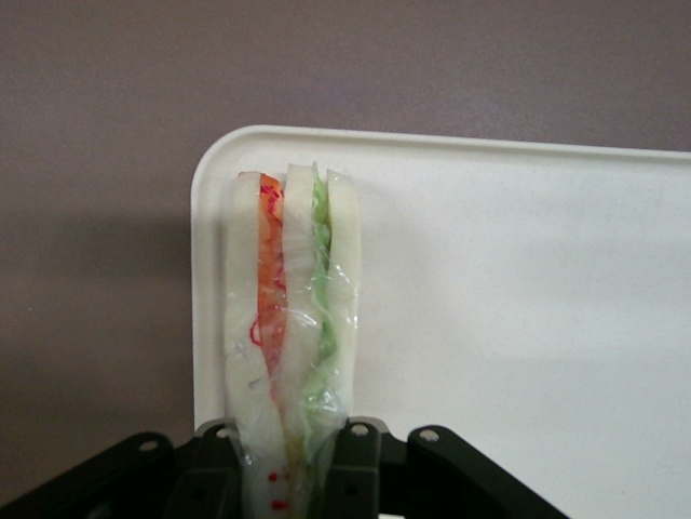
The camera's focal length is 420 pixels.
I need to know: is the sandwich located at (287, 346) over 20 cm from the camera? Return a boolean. False
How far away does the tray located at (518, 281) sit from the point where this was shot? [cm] 21.8 cm or so.
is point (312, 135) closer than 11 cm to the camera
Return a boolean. False
